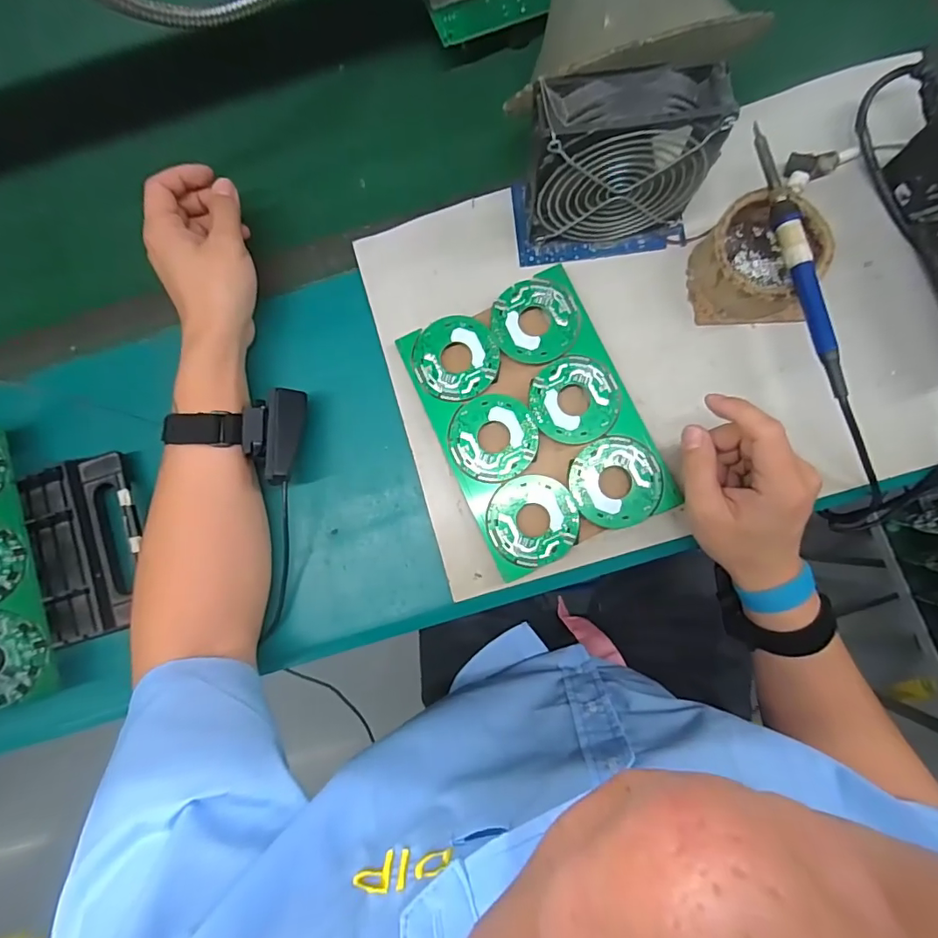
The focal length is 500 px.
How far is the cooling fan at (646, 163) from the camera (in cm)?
35.8
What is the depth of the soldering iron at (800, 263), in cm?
35.7
